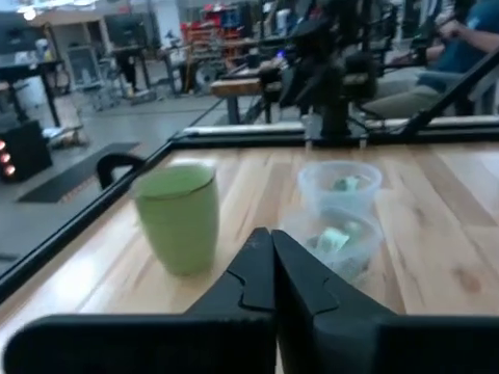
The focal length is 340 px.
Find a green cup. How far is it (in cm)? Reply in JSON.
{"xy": [167, 185], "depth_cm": 38.0}
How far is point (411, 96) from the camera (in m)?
1.54
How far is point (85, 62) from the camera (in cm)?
449.8
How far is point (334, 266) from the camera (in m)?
0.30
